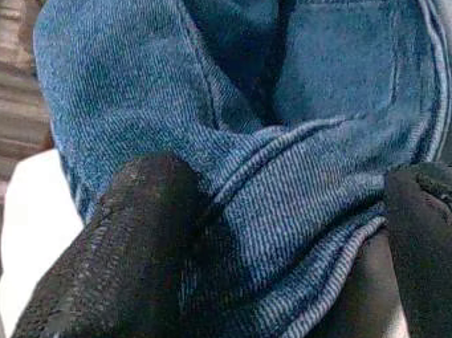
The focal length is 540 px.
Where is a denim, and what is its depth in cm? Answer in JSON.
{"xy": [249, 31], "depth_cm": 19.7}
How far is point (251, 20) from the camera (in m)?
0.199
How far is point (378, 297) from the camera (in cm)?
9.7
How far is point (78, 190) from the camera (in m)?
0.132
